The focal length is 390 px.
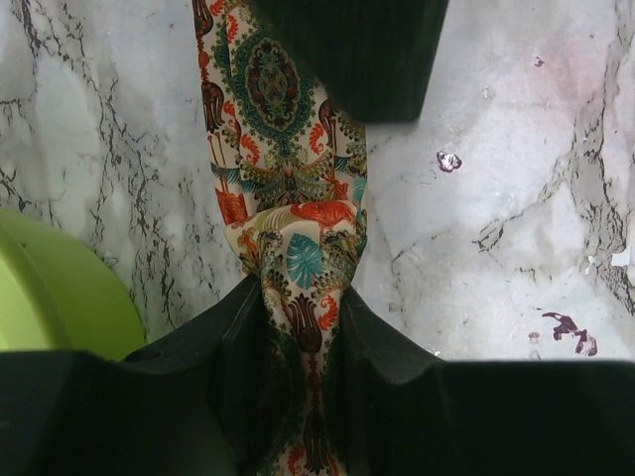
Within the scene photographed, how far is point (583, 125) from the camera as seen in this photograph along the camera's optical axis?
0.14 metres

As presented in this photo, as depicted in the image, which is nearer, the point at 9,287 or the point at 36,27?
the point at 9,287

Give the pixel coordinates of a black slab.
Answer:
(347, 50)

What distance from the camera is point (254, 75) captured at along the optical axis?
138 millimetres

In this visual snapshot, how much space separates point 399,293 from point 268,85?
0.09 m

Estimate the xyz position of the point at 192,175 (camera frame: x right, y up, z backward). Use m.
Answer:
(-0.050, 0.027, -0.153)

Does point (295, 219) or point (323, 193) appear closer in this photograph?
point (295, 219)

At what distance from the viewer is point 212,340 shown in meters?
0.08

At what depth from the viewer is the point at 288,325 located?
4.46 inches

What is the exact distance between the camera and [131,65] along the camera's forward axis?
0.15m

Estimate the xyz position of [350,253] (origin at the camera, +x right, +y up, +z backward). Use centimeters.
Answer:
(0.9, -0.3, -12.0)

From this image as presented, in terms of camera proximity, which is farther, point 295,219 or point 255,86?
point 255,86

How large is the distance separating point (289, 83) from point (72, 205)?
0.327 ft

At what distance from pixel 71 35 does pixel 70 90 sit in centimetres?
2.1

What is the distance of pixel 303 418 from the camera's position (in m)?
0.11

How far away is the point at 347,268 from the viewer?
12.0 centimetres

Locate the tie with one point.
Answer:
[288, 168]

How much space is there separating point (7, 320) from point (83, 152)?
0.10 meters

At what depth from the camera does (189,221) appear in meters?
0.15
